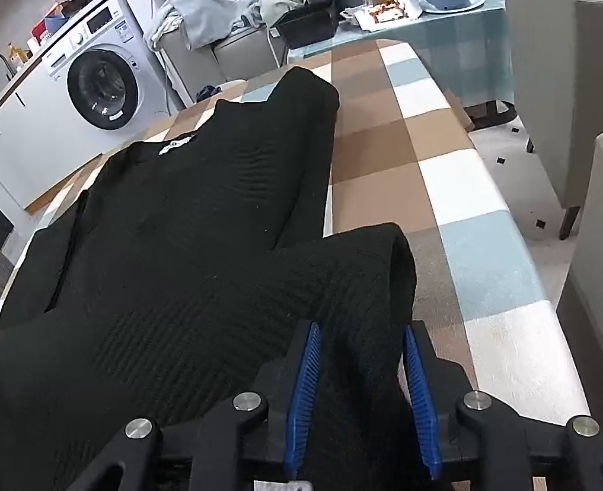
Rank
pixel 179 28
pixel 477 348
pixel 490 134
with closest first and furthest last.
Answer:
pixel 477 348, pixel 490 134, pixel 179 28

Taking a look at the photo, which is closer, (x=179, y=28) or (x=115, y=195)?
(x=115, y=195)

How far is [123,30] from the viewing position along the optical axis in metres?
1.660

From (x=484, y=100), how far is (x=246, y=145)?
85.8 cm

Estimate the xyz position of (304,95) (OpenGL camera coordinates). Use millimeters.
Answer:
(0, 123, -285)

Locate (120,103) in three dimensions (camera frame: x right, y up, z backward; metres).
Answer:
(-1.163, 0.868, -1.958)

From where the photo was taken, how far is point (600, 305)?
0.166 metres

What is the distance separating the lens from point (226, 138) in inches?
14.90

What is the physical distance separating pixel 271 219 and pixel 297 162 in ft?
0.161

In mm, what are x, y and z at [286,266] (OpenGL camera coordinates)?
(-7, -9, -166)

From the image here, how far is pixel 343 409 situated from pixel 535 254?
0.703 metres

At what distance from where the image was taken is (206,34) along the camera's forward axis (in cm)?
146.6

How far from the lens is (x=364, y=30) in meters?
0.815

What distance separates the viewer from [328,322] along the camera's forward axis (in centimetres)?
14.2

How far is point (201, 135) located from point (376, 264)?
354 millimetres

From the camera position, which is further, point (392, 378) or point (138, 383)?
point (138, 383)

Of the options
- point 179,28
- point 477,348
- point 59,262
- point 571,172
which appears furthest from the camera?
point 179,28

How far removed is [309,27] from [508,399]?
1.011 m

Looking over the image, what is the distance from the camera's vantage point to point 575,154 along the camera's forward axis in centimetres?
45.0

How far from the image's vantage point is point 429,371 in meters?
0.087

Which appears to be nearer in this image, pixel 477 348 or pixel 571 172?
pixel 477 348

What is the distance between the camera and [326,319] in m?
0.143

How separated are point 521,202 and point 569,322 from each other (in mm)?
628
